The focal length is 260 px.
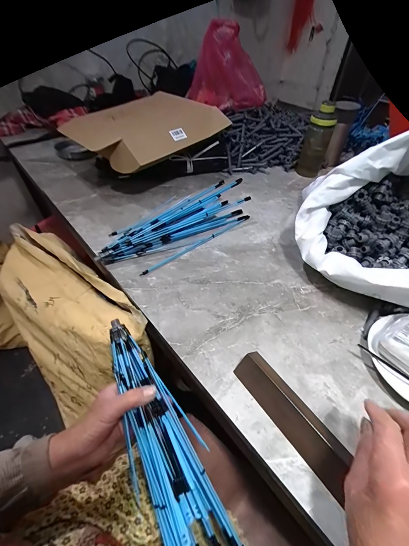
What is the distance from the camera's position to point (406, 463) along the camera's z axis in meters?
0.204

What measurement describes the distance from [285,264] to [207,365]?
27.5 centimetres

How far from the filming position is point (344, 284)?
1.442 ft

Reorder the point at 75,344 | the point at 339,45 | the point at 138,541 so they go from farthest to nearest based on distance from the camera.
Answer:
the point at 339,45
the point at 75,344
the point at 138,541

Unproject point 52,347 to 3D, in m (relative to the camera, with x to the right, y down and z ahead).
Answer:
(-0.343, 0.168, 0.578)

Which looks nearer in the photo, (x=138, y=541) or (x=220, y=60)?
(x=138, y=541)

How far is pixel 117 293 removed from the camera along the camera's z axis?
1.623ft

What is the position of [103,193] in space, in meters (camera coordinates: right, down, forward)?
(-0.298, -0.234, 0.757)

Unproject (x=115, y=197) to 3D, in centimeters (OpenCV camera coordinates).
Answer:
(-25.6, -21.8, 73.6)

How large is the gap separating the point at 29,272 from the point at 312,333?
0.693 meters

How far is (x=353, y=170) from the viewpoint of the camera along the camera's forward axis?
46.8 cm

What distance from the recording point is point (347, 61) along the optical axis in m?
2.023

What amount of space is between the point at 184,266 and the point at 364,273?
1.054 ft

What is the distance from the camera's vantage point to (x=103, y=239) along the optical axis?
0.585 metres

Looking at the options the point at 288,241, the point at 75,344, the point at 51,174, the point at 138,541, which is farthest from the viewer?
the point at 51,174

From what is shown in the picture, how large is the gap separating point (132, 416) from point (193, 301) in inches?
7.84

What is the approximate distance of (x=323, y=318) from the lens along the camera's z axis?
17.40 inches

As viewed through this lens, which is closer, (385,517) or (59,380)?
(385,517)

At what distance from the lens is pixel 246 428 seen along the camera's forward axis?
32.6 cm

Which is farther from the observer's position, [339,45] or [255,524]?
[339,45]

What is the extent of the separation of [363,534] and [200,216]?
0.536m

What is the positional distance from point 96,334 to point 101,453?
191mm

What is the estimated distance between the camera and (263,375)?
348 millimetres
